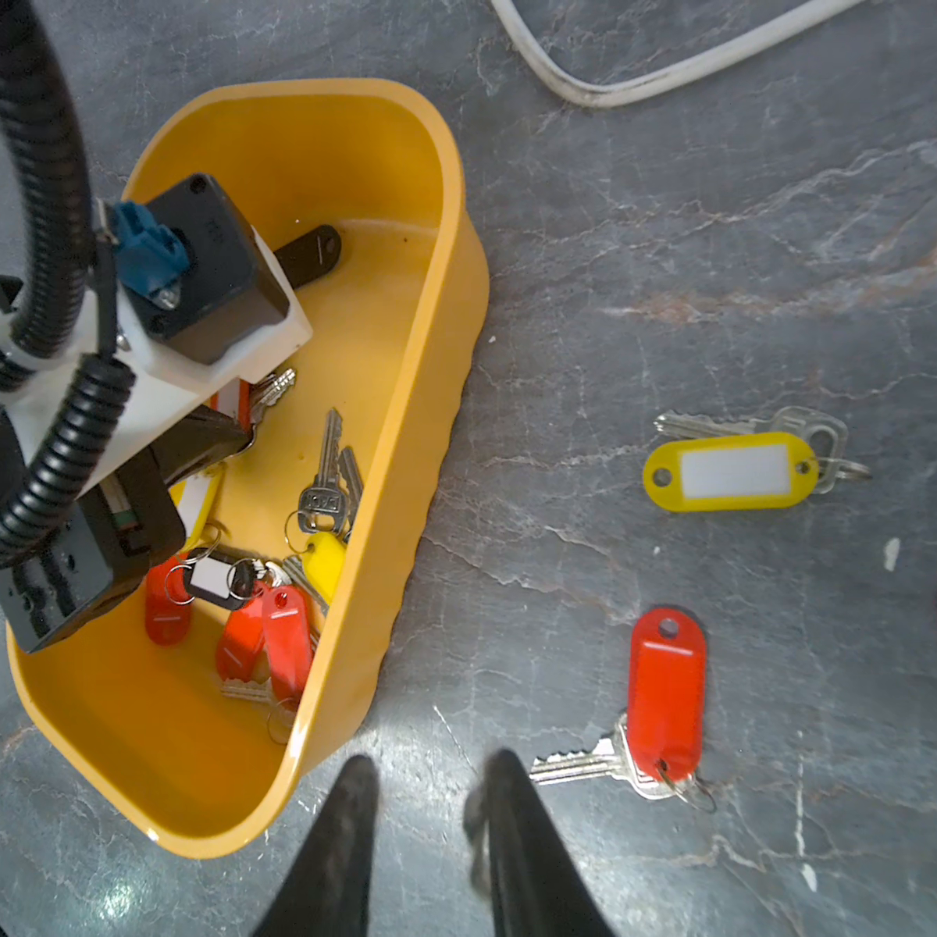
- Camera directions only: what left/right, up/down and forward/back move takes the red-tagged key at [667, 668] to the yellow-tagged key at [323, 557]?
- left: 12.2 cm, up: 2.4 cm, forward: 5.7 cm
- Along the horizontal axis of the image, is the yellow storage box at [339, 151] left or right of the yellow tag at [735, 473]?
- left
- Would a 1 cm gap between the fingers be too small for the yellow tag?
- yes
